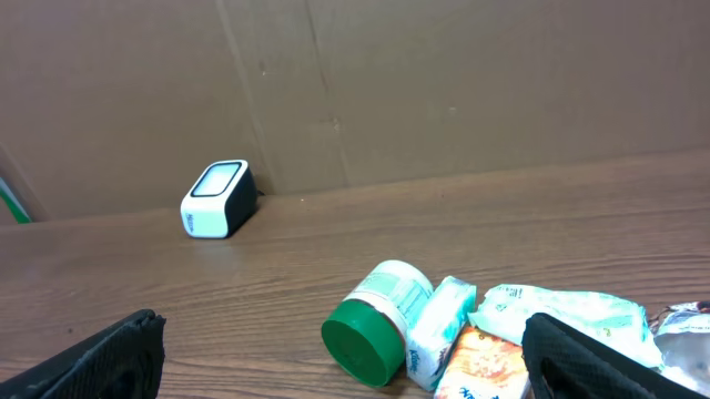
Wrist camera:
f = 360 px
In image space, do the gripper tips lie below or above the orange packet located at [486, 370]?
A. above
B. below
A.
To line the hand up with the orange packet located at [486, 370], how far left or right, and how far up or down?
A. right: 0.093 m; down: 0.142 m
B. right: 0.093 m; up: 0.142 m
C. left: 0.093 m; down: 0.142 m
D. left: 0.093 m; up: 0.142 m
A.
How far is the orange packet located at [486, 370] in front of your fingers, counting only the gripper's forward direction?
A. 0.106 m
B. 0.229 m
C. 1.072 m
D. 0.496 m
A.
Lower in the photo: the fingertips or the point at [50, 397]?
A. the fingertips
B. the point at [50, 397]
B.
